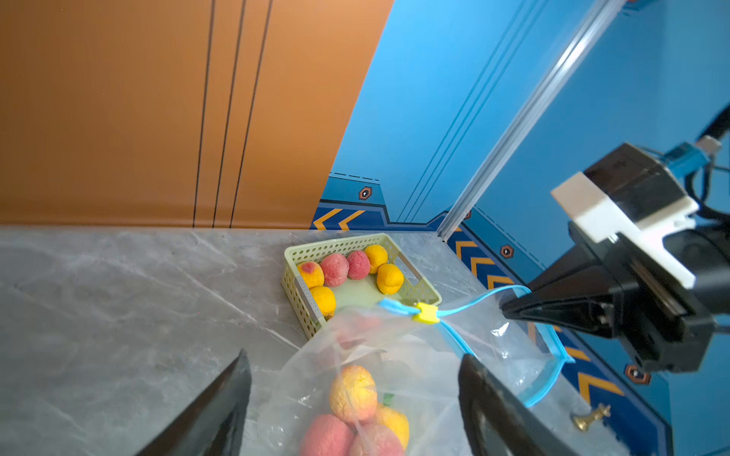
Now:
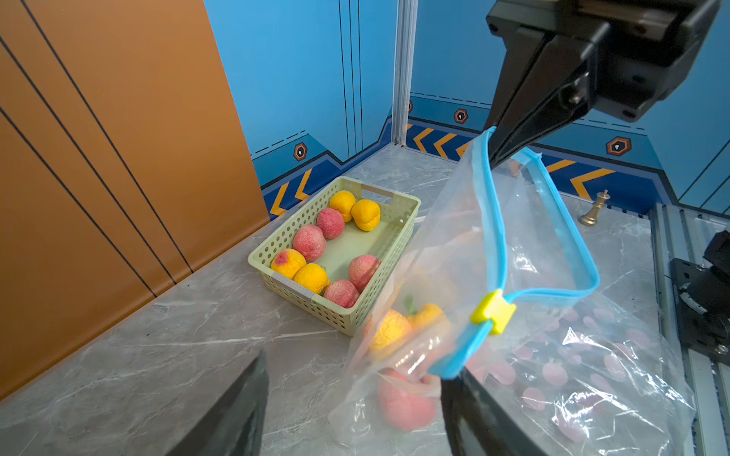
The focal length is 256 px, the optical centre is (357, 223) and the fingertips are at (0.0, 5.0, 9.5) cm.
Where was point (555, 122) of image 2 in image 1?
[579, 324]
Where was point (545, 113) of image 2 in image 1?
[574, 311]
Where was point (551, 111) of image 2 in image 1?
[580, 314]
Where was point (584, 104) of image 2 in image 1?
[608, 329]
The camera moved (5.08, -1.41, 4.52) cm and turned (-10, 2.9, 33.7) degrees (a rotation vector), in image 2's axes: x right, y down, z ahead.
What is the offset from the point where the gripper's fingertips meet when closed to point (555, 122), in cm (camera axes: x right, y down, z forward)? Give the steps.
Same point in image 1: (579, 324)
Lens distortion: small, but non-square pixels can throw off triangulation
Estimated depth ~ 17.6 cm
Right of the camera ~ 13.7 cm
Down from the camera ~ -6.5 cm
Offset = (right, down, depth) - fingertips = (13.7, -6.5, 17.6) - (0.0, 5.0, 9.5) = (13.7, -11.5, 8.1) cm
Would the fingertips close on that exact spot? no
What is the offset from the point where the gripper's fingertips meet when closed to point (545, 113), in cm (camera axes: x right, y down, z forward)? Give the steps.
Same point in image 1: (574, 311)
Lens distortion: small, but non-square pixels can throw off triangulation
Estimated depth ~ 17.6 cm
Right of the camera ~ 13.0 cm
Down from the camera ~ -7.1 cm
Offset = (right, down, depth) - fingertips = (13.0, -7.1, 17.6) - (0.0, 5.0, 9.5) = (13.0, -12.1, 8.1) cm
Would the fingertips close on that exact spot? no
